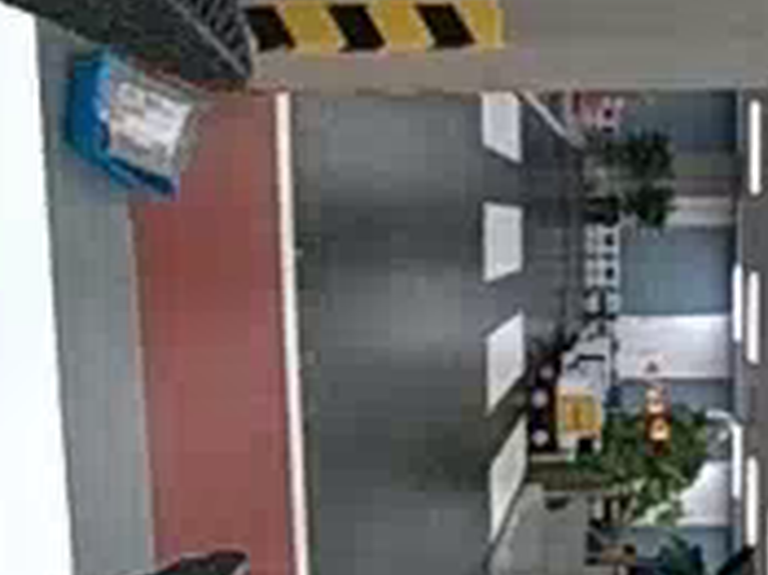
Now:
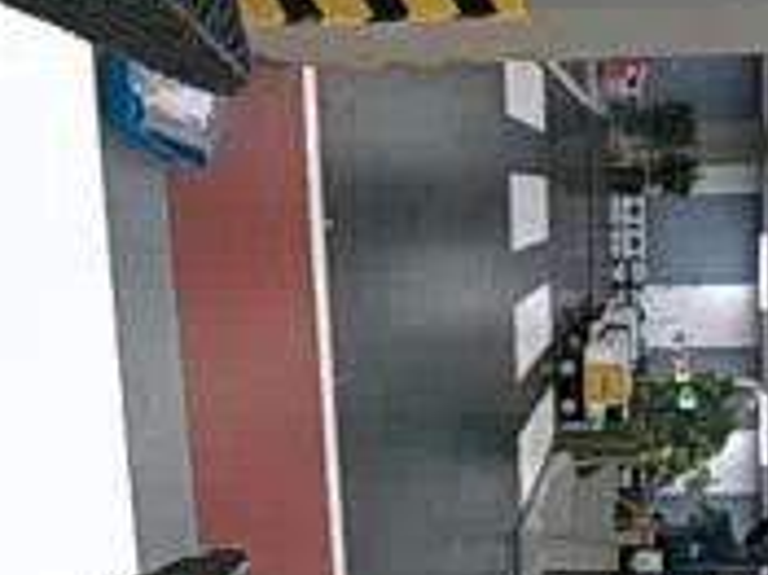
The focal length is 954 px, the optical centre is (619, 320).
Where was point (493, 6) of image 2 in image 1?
[470, 36]
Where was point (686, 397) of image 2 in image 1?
[659, 428]
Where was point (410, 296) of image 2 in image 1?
[381, 322]
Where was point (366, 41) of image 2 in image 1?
[340, 69]
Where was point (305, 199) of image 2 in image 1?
[275, 227]
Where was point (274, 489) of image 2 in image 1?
[237, 525]
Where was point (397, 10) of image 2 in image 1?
[372, 39]
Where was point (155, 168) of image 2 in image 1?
[119, 196]
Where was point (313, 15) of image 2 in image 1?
[286, 43]
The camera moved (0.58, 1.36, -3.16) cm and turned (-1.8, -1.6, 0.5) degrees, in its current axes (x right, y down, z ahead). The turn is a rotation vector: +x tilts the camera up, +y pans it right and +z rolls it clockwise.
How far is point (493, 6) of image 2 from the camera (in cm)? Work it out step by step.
Match in image 1: (470, 36)
Lens distortion: small
Without the rotation = (470, 36) rotated by (1.8, 1.6, -0.5) degrees = (493, 5)
Parallax in y = 5 - 6 = -1 px, too small to triangulate
Depth ~ 202.2 cm
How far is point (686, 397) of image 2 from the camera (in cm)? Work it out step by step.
Match in image 1: (659, 428)
Lens distortion: small
Without the rotation = (659, 428) rotated by (1.8, 1.6, -0.5) degrees = (686, 397)
Parallax in x = 686 - 686 = 0 px, too small to triangulate
Depth ~ 987.7 cm
